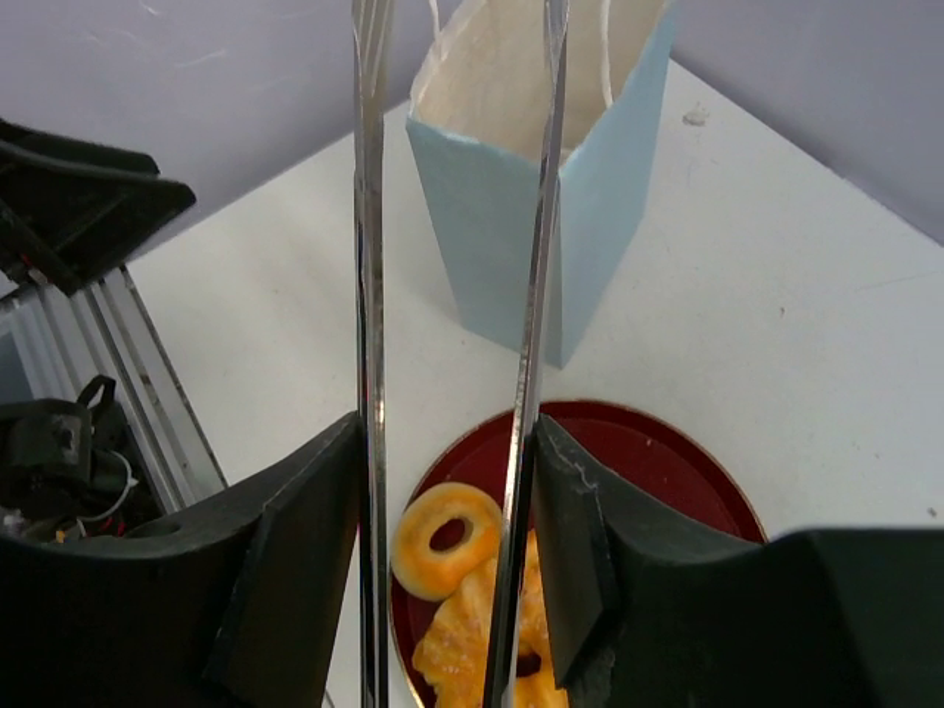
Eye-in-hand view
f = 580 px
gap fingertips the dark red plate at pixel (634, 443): 399 mm.
